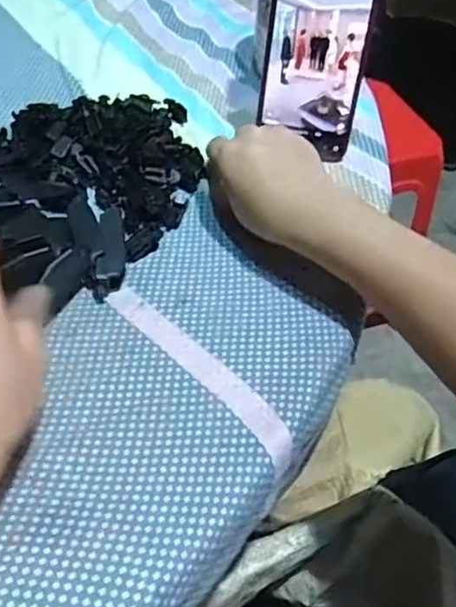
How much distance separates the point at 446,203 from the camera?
1.88m

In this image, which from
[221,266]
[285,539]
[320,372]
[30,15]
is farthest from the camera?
[30,15]

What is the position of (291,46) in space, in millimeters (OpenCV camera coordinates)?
(48, -197, 461)

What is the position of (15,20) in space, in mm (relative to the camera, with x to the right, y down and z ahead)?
(-226, -301, 643)

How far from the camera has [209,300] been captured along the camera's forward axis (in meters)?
0.40

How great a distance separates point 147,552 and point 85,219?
22.3 centimetres

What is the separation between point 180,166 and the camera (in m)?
0.47

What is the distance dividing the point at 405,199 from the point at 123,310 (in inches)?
36.14

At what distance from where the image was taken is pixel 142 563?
289 millimetres

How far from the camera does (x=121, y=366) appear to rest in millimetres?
360

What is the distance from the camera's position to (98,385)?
35.1 cm

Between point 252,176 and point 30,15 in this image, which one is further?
point 30,15

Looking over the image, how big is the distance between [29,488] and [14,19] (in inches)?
21.09

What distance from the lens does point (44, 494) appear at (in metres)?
0.31

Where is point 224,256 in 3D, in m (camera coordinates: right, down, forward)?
(-0.002, -0.033, 0.425)

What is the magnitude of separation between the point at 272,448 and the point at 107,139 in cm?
27.5

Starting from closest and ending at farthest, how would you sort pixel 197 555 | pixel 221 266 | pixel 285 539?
pixel 197 555
pixel 221 266
pixel 285 539

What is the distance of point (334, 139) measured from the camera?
49.9 centimetres

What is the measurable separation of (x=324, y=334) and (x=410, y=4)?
5.118 feet

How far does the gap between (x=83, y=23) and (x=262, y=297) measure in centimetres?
41.5

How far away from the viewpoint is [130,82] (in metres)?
0.56

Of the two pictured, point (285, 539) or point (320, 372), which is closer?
point (320, 372)
